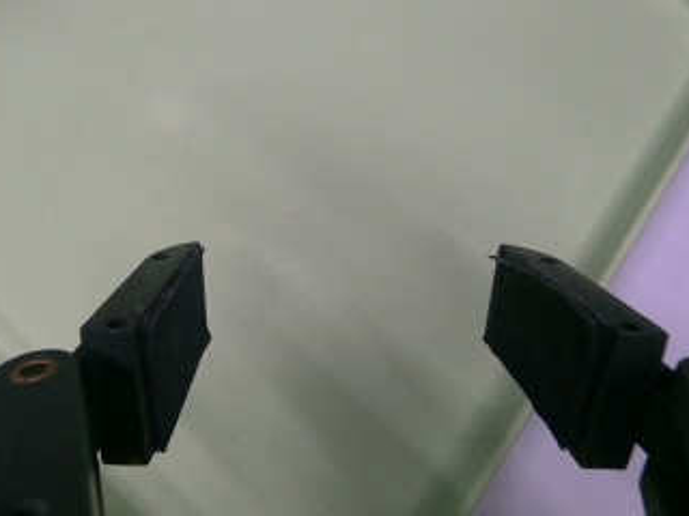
How far back from the lens is pixel (x=93, y=381)?
A) 6.6 centimetres
B) 9.9 centimetres

A)

Tell me the distance from the viewpoint to pixel (x=440, y=31).
A) 32.5 centimetres
B) 18.2 centimetres

B)

Does pixel (x=324, y=237) sit beyond the 9 centimetres mark from the camera?
A) No
B) Yes

B)

How far off is pixel (x=336, y=418) from whoever took this picture?
A) 4.6 centimetres
B) 7.9 centimetres
C) 13.4 centimetres
D) 22.9 centimetres

C)

Estimate depth: pixel (x=675, y=233).
A) 7.2 centimetres
B) 15.5 centimetres
C) 33.2 centimetres
D) 71.3 centimetres

B)

